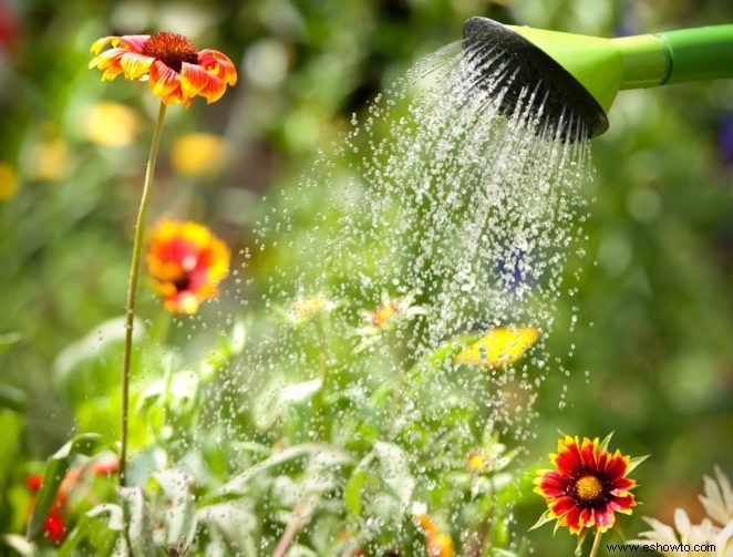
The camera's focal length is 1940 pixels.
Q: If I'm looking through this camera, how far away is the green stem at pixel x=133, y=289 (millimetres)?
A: 945mm
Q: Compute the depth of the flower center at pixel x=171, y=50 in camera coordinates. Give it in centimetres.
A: 93.0cm
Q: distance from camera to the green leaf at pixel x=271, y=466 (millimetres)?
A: 972mm
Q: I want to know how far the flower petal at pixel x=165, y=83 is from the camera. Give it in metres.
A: 0.911m
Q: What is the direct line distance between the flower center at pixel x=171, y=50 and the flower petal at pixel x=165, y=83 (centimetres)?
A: 2.6cm
